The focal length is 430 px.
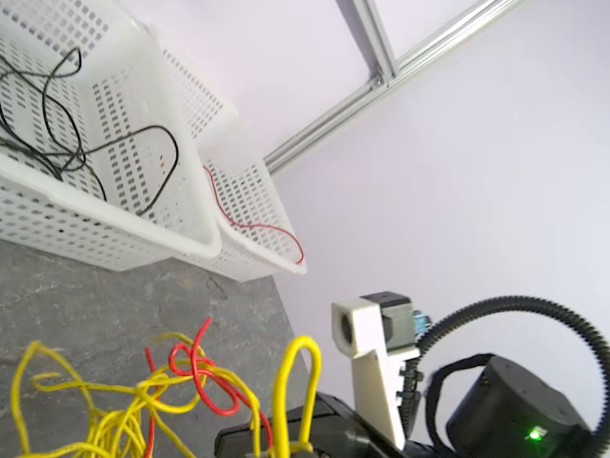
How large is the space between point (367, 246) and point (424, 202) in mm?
131

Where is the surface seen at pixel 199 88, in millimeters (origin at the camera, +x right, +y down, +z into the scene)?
(-179, -222, 732)

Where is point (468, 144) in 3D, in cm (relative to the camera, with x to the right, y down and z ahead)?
(30.1, -14.6, 84.0)

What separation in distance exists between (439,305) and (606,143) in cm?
36.3

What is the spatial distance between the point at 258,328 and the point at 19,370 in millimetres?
411

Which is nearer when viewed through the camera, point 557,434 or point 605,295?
point 557,434

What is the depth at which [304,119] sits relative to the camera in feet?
3.08

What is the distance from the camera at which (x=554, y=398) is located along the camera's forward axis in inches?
11.92

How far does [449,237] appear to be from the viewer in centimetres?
81.1

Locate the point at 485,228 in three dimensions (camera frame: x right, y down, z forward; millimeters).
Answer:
(313, -1, 791)

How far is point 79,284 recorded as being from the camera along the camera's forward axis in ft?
1.26

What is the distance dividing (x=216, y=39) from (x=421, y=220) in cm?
47.1

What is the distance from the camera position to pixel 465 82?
0.87 metres

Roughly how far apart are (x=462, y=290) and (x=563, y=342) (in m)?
0.16

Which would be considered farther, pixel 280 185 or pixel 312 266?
pixel 280 185

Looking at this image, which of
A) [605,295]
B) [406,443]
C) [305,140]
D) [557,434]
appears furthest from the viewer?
[305,140]

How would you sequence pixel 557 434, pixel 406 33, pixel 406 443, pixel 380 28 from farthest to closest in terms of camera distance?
pixel 406 33, pixel 380 28, pixel 406 443, pixel 557 434

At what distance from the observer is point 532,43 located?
844 millimetres

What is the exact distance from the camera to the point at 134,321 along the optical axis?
42.6cm

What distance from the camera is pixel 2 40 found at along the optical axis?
44.9 cm

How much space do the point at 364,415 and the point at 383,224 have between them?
0.59 meters

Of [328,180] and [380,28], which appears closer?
[380,28]

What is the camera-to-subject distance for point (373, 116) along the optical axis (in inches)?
36.51
